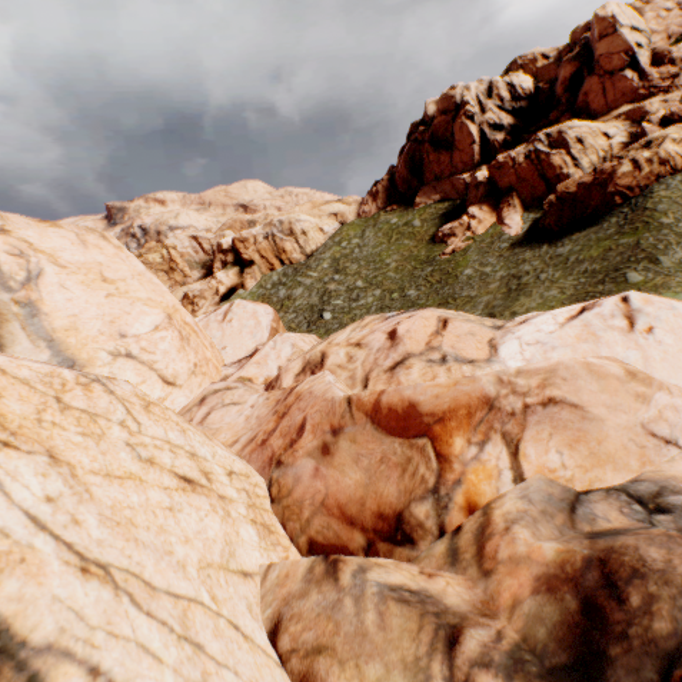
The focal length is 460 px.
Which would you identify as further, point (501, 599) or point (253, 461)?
point (253, 461)

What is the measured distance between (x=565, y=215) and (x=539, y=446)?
32233 millimetres

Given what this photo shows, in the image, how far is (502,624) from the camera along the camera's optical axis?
5.42 meters

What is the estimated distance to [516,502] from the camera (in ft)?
23.2

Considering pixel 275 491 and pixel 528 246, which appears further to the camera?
pixel 528 246

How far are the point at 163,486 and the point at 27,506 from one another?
249cm

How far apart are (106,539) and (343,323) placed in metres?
36.5

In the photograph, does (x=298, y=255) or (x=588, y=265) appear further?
(x=298, y=255)

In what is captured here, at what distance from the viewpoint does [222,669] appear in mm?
4810

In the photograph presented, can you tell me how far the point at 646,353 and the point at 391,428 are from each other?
6.64m

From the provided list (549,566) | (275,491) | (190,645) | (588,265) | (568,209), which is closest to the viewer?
(190,645)

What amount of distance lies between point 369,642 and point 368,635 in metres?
0.07

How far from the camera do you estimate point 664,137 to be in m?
32.2

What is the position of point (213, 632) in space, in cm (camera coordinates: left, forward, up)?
(149, 521, -339)

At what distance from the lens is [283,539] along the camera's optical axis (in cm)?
837

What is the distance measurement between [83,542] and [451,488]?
5213 mm

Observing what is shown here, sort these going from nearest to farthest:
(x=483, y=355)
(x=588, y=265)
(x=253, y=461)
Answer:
(x=253, y=461), (x=483, y=355), (x=588, y=265)

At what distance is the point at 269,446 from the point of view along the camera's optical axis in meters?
10.4

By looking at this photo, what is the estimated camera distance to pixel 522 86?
170 feet

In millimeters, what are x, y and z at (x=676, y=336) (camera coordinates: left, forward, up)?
(-7685, 10801, 90)

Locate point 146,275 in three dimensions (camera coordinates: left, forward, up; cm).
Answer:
(788, 1822, 265)

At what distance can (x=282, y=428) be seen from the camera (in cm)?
1058

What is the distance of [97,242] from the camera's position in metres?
17.8
